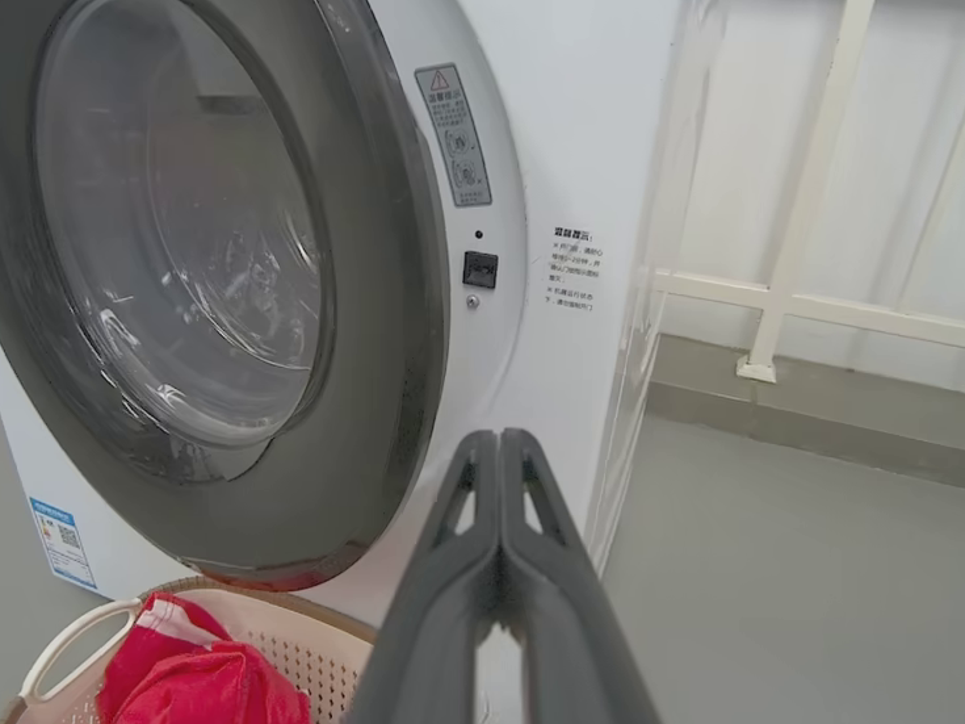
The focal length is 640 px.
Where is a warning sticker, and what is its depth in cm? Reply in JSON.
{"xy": [441, 83], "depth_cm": 37.4}
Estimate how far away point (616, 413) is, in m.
0.435
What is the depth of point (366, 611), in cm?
53.2
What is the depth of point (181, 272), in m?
0.522
